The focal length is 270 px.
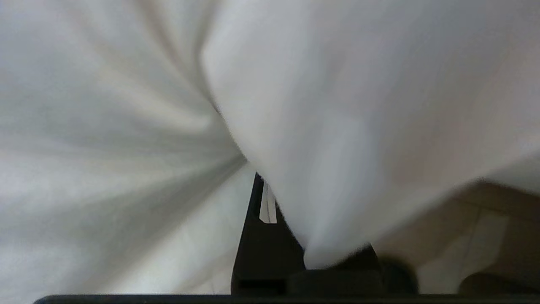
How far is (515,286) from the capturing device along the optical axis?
53.0 cm

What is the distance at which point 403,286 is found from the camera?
1.843 feet

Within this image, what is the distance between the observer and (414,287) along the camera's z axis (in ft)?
1.855
